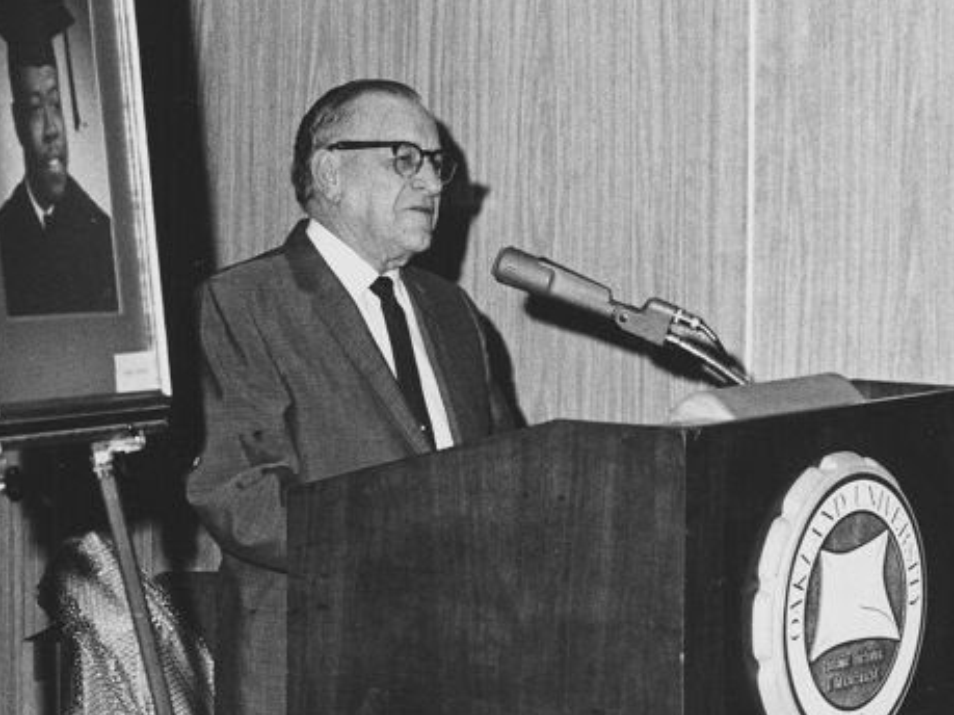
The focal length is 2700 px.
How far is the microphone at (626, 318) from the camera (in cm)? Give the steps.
Edge pixels: (494, 262), (750, 378)
True size across the view ≈ 32.0 cm
Apparent size = √((750 − 494)² + (378 − 262)²) = 281 px
Distance from the camera = focal length × true size / apparent size = 2700 × 32.0 / 281 = 307.5 cm
